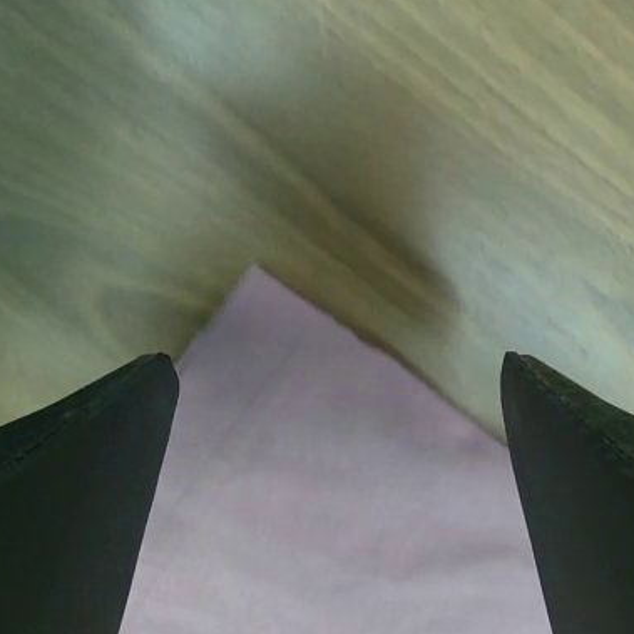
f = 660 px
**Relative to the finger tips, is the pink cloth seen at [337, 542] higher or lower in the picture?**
lower

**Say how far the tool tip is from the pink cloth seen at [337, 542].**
6.8 cm

